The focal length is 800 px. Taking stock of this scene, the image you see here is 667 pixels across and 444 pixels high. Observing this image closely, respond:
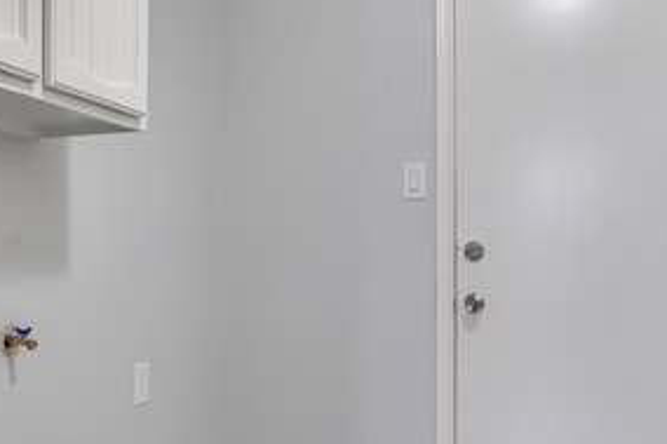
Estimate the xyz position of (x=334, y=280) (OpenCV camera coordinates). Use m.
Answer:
(-0.01, 0.20, 2.81)

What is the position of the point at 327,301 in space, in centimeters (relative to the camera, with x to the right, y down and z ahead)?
(-3, 28, 281)

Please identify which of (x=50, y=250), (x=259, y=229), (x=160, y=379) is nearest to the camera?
(x=50, y=250)

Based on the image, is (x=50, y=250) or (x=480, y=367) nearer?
(x=50, y=250)

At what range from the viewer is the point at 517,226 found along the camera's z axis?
266cm

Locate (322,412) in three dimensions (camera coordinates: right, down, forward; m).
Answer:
(-0.05, 0.66, 2.81)

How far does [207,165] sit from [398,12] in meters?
0.82

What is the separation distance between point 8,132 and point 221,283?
1.30 meters

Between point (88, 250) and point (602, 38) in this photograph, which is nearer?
point (88, 250)

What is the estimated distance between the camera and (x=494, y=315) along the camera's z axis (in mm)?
2676

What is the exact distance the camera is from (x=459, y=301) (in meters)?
2.70

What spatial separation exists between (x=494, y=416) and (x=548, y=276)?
0.48 metres

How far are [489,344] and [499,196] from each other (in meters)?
0.48

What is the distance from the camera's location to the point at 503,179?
2672mm

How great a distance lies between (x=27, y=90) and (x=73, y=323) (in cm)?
79

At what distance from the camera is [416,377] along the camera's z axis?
2719 millimetres

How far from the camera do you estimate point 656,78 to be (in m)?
2.57

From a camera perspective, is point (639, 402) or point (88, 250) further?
point (639, 402)

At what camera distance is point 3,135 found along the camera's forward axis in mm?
1712

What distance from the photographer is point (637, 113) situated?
2.58 metres

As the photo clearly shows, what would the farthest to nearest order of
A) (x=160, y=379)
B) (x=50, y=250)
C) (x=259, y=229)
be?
(x=259, y=229) > (x=160, y=379) > (x=50, y=250)

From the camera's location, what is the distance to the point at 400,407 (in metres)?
2.73

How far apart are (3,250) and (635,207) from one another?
6.06ft
